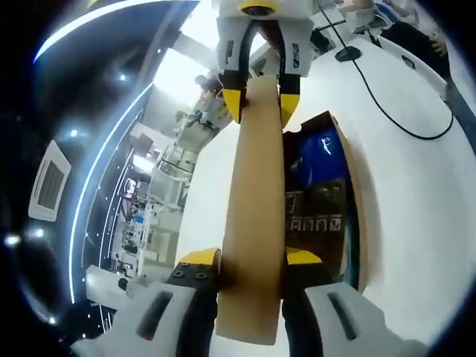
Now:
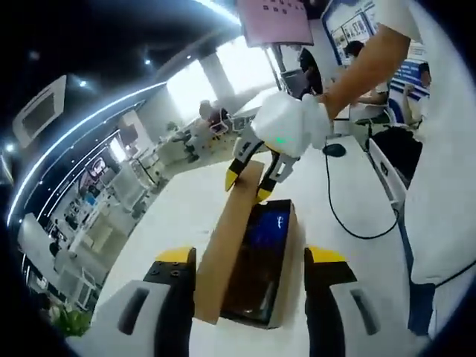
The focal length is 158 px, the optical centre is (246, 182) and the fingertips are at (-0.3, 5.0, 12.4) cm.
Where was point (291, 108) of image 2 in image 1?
out of view
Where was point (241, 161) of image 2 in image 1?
[234, 70]
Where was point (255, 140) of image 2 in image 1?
[236, 31]
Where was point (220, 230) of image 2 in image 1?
[243, 175]
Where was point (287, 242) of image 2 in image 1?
[349, 166]
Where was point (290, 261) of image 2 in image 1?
[359, 193]
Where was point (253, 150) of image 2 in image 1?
[243, 46]
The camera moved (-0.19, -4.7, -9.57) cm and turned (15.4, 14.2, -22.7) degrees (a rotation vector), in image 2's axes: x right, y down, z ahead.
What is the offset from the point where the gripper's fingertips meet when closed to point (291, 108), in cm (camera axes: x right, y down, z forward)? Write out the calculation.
In image 1: out of view, so can't triangulate
Depth ~ 16.4 cm
Right of the camera ~ 5.2 cm
Down from the camera ~ -8.5 cm
From the fingertips = (right, down, depth) - fingertips = (5.2, -8.5, 16.4) - (-0.3, 5.0, 12.4) = (5.5, -13.5, 4.0) cm
Between the fingers? no
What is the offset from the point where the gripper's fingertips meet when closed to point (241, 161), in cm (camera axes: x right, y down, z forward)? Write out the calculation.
In image 1: (234, 70)
Lens distortion: too large to triangulate
Depth ~ 24.9 cm
Right of the camera = (x - centre x) * depth / focal length = (241 - 246) * 24.9 / 158 = -0.8 cm
Down from the camera = (y - centre y) * depth / focal length = (161 - 182) * 24.9 / 158 = -3.3 cm
From the fingertips = (right, down, depth) - fingertips = (-0.8, -3.3, 24.9) - (-0.3, 5.0, 12.4) = (-0.5, -8.3, 12.5) cm
Between the fingers? no
